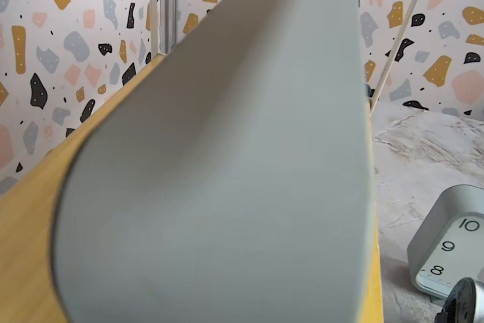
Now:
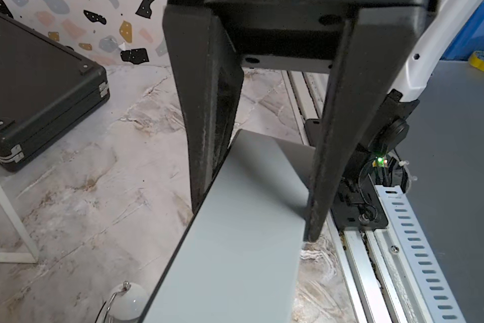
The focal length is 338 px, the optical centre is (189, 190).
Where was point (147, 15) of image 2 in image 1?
[398, 59]
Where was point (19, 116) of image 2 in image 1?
hidden
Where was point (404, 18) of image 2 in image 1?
moved
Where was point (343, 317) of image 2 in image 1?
out of view
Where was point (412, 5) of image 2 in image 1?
moved
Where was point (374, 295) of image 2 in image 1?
out of view
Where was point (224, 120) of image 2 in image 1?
moved
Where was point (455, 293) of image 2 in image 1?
out of view
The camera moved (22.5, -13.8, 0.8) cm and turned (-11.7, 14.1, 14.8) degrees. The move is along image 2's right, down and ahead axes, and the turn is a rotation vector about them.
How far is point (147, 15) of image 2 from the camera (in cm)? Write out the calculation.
Match in image 1: (398, 59)
Lens distortion: small, but non-square pixels can throw off triangulation
Depth by eye ≈ 64.3 cm
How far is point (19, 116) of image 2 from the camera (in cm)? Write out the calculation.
Match in image 1: hidden, so can't triangulate
Depth by eye ≈ 45.4 cm
